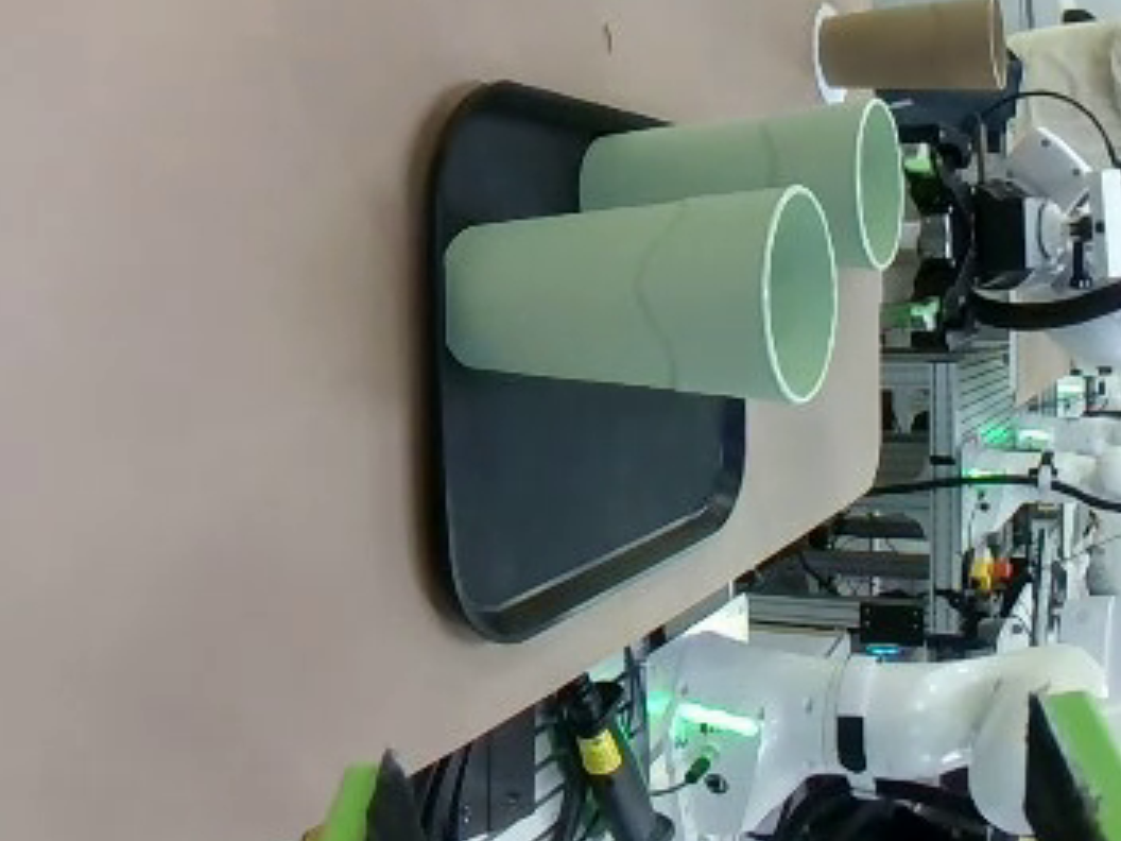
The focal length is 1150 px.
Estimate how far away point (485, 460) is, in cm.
53.3
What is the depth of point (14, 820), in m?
0.281
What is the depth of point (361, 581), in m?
0.450
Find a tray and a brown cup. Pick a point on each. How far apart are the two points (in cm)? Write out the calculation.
Tray: at (568, 453), depth ≈ 60.7 cm
Brown cup: at (915, 39), depth ≈ 97.2 cm
Offset in the image plane ≈ 39.7 cm
Depth offset = 97.2 − 60.7 = 36.5 cm
Distance = √(offset in the image plane² + depth offset²) = √(39.7² + 36.5²) = 53.9 cm
